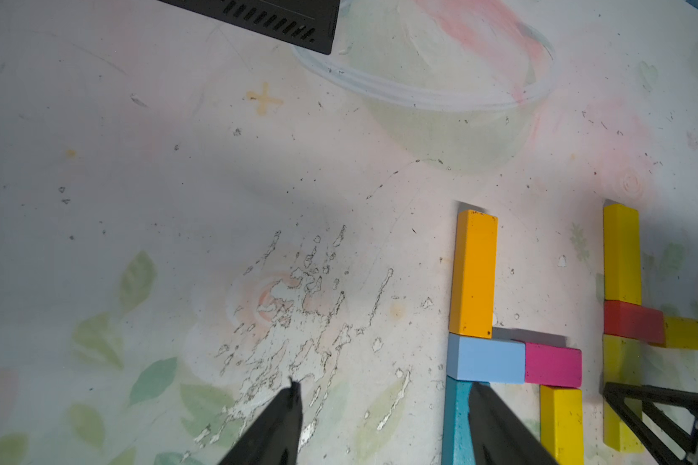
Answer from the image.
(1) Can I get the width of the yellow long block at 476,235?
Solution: 3.2 centimeters
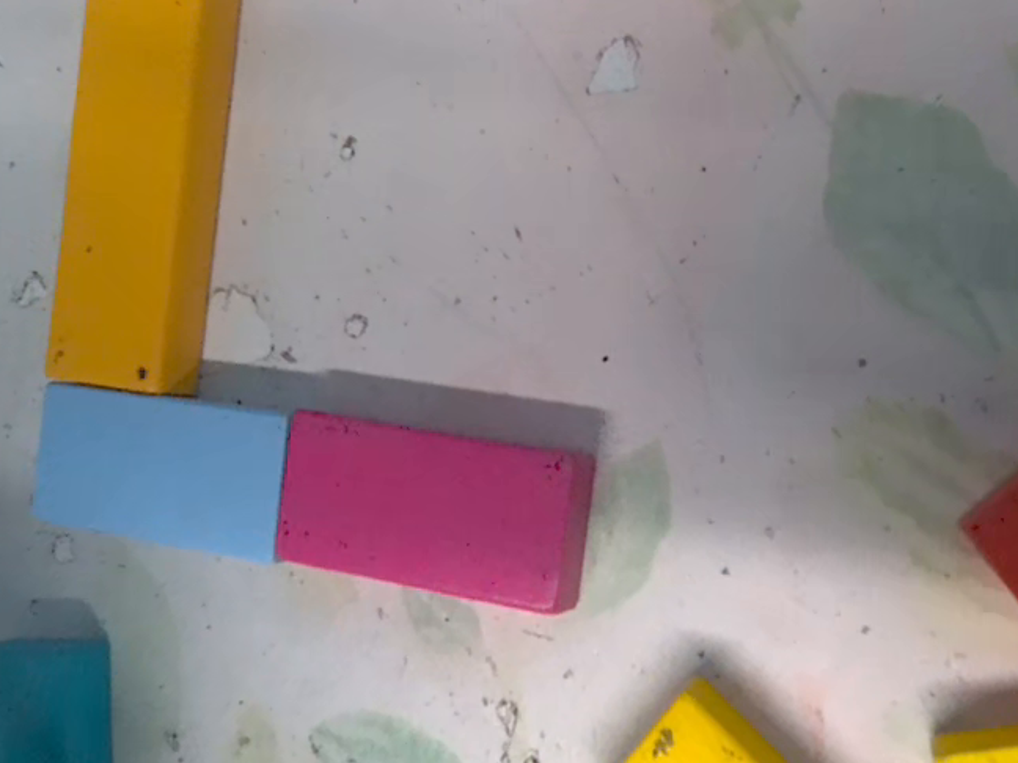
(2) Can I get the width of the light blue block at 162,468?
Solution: 2.9 centimeters
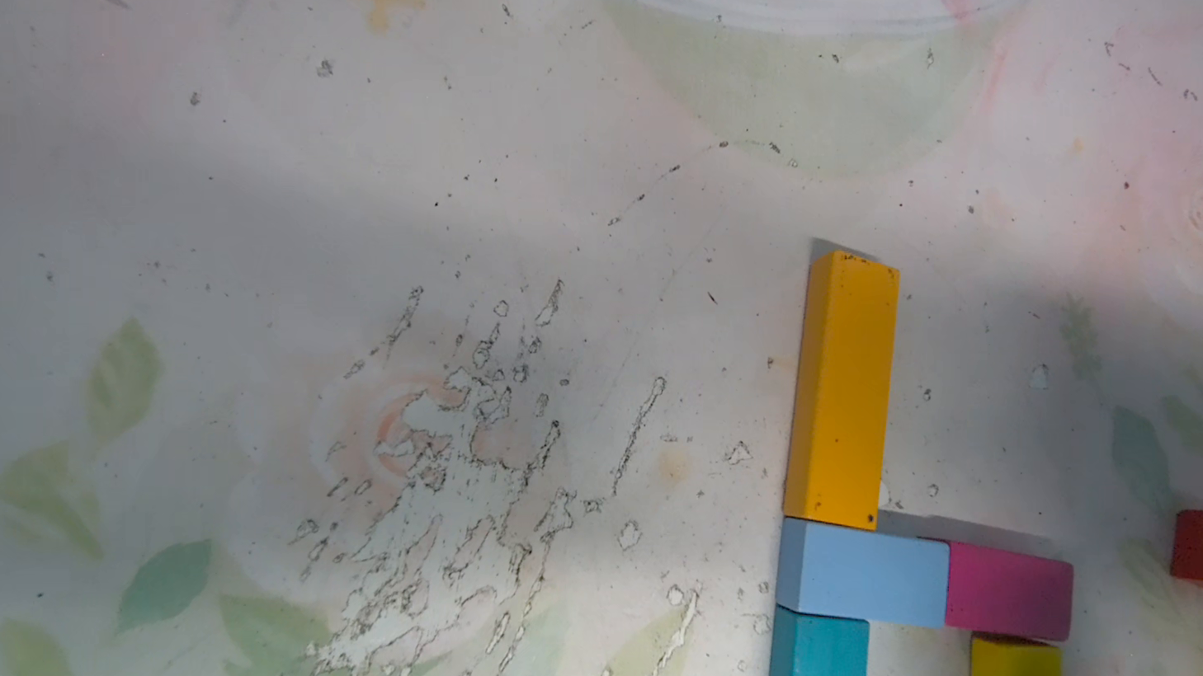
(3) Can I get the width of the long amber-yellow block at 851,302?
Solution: 3.2 centimeters
